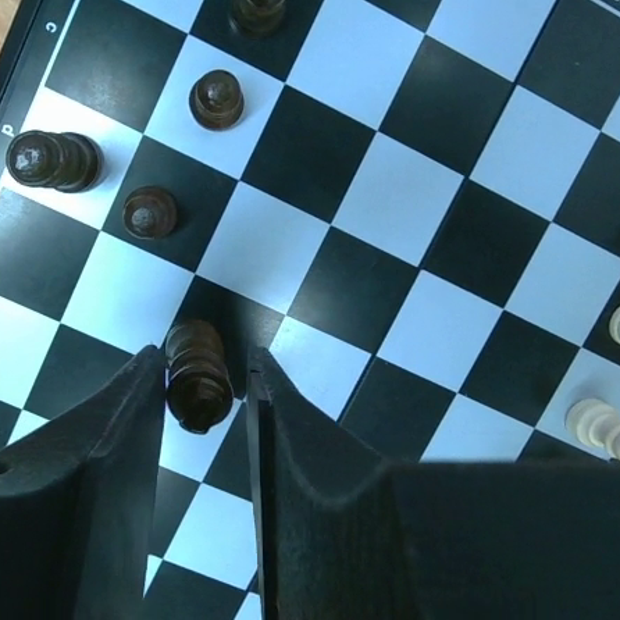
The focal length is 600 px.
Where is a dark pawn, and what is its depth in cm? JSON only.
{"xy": [52, 160], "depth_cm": 13.5}
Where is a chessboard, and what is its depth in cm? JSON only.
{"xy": [498, 98], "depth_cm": 18.2}
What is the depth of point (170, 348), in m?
0.172
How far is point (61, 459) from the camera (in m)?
0.078
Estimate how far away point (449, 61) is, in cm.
17.9
